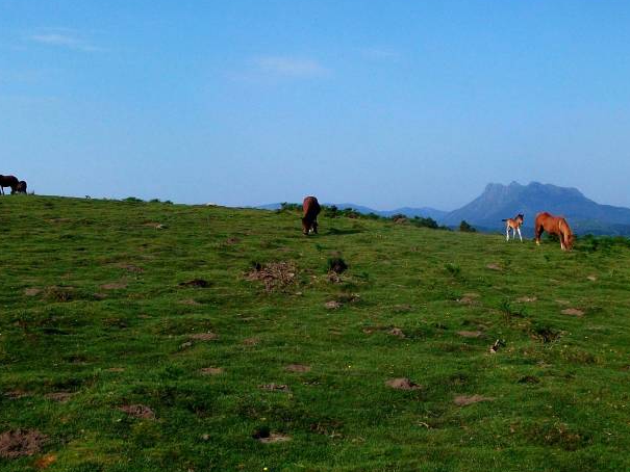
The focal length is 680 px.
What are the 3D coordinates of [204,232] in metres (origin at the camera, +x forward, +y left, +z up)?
(38.71, 6.34, 0.21)

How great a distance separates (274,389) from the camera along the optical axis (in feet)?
49.4

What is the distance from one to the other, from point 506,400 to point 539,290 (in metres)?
14.6

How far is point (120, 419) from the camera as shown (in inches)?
499

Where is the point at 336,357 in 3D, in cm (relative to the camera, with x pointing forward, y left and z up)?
(1786, -57, -319)

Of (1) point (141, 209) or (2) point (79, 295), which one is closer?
(2) point (79, 295)

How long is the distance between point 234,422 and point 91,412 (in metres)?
2.77

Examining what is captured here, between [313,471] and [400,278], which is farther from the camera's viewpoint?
[400,278]

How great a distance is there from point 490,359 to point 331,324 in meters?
5.13

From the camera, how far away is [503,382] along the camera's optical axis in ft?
53.9

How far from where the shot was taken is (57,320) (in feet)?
63.2

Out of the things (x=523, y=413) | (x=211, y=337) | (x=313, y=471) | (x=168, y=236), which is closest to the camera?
(x=313, y=471)

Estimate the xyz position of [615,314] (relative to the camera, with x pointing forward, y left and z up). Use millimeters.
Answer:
(24902, -10825, -2836)

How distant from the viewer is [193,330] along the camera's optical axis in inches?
778

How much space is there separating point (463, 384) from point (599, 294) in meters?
14.8

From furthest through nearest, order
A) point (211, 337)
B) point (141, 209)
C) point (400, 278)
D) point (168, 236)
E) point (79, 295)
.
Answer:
point (141, 209), point (168, 236), point (400, 278), point (79, 295), point (211, 337)

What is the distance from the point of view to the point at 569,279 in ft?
104

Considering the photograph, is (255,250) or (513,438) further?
(255,250)

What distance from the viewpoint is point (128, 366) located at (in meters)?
16.2

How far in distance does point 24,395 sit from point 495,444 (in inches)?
369

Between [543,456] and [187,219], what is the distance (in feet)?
112

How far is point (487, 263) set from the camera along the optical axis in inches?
1340

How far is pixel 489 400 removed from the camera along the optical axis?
49.4 feet
